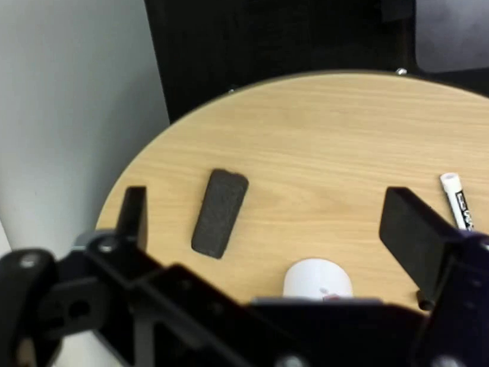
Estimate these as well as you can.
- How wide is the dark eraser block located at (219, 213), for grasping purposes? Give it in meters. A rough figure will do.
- A gripper closing on the dark eraser block located at (219, 213) needs an opening of about 0.05 meters.
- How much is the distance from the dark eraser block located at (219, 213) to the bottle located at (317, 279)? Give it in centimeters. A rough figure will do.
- The 3D distance between the dark eraser block located at (219, 213) and the bottle located at (317, 279) comes to 15 centimeters.
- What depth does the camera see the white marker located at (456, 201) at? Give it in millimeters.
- Along the camera's viewing axis, the white marker located at (456, 201) is 511 millimeters out.
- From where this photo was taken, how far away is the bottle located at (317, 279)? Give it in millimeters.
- From the lens, the bottle located at (317, 279) is about 562 millimeters away.
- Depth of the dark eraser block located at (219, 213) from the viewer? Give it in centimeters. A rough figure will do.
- From the lens, the dark eraser block located at (219, 213) is about 58 centimeters away.
